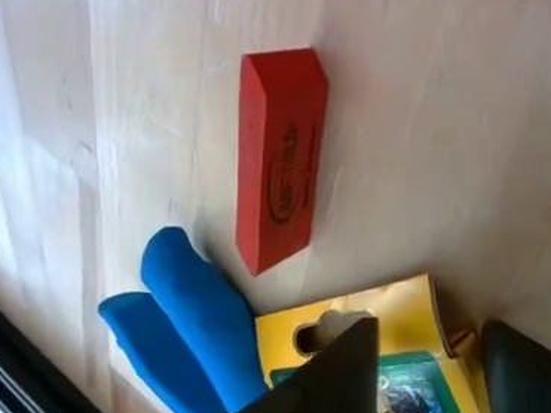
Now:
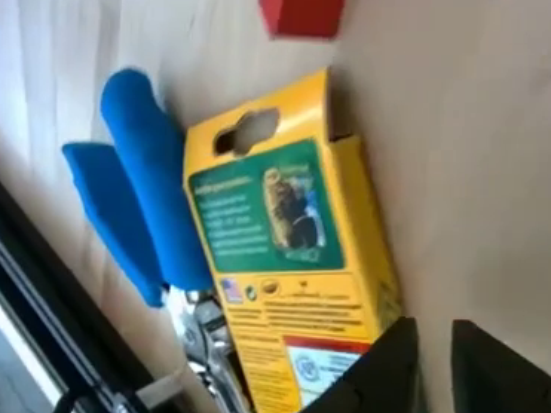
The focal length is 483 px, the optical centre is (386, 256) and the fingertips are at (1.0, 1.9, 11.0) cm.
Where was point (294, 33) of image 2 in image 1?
[272, 262]
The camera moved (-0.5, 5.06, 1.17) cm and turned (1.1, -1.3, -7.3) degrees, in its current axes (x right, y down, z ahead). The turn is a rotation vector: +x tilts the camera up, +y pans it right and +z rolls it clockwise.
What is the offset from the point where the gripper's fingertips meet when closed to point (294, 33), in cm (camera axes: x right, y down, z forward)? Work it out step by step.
In image 1: (272, 262)
Lens distortion: small
With the camera's turn undone = (272, 262) rotated by (-1.1, 1.3, 7.3) degrees = (283, 257)
Shift in y = 257 - 33 = 224 px
Pixels from centre = 257 - 256 = 1 px
Depth = (focal length * move down - pixels from centre * move ahead) / shift = (483 * 5.06 - 1 * 1.17) / 224 = (2443.98 - 1.17) / 224 = 2442.81 / 224 = 10.9 cm
Right of the camera = (x - centre x) * depth / focal length = (294 - 386) * 10.9 / 483 = -2.1 cm
Down from the camera = (y - centre y) * depth / focal length = (33 - 256) * 10.9 / 483 = -5.0 cm
Offset = (right, down, depth) - fingertips = (-2.1, -5.0, 10.9) - (1.0, 1.9, 11.0) = (-3.1, -6.9, -0.1) cm
Between the fingers? no
